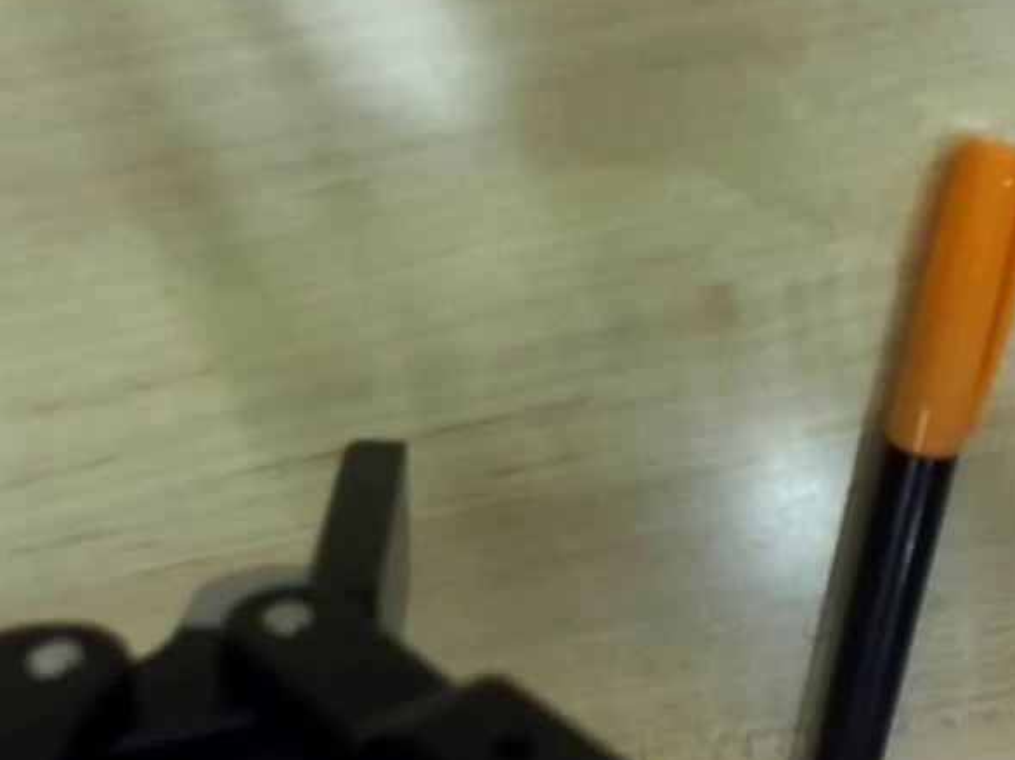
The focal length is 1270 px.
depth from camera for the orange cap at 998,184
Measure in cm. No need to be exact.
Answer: about 16 centimetres
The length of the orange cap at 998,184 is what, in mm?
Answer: about 42 millimetres
